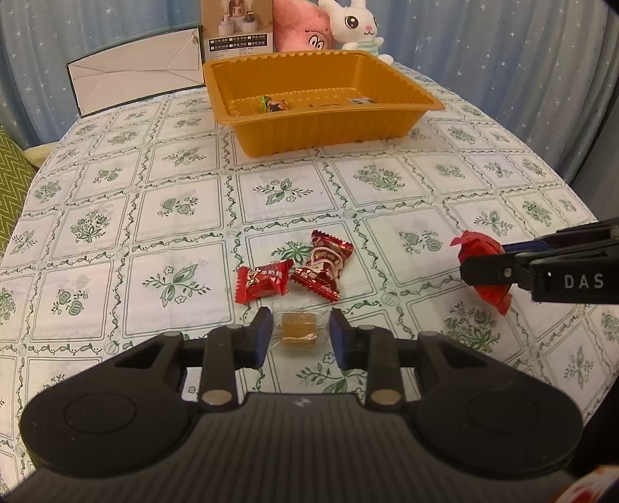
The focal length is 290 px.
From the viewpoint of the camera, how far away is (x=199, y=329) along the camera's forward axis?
0.177m

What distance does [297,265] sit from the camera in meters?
0.215

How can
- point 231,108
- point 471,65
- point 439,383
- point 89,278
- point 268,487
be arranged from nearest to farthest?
point 268,487 → point 439,383 → point 89,278 → point 231,108 → point 471,65

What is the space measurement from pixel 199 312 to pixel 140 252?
82 mm

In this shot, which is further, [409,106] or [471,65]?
[471,65]

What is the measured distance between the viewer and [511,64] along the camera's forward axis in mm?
664

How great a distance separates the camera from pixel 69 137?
1.168ft

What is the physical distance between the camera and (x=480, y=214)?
0.261 metres

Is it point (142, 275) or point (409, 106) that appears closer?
point (142, 275)

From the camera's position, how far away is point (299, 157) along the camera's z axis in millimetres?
306

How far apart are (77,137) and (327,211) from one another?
44.4cm

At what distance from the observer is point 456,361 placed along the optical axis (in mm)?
76

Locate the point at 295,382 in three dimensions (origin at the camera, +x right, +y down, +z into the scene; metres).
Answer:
(-0.004, 0.082, 0.159)

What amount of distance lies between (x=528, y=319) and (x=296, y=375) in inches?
7.72

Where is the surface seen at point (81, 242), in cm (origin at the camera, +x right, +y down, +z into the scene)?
(-21.2, -0.2, 21.8)

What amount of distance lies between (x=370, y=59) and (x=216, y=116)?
301 mm

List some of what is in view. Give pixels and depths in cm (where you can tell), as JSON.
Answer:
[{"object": "printed box", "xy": [238, 27], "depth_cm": 41.1}, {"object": "clear-wrapped tan candy", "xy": [298, 328]}, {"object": "white folded card", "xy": [135, 81], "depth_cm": 40.7}, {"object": "orange tray", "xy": [332, 128], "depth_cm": 29.5}, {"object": "dark red candy", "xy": [324, 269], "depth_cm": 19.1}]

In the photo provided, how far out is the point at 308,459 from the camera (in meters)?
0.042
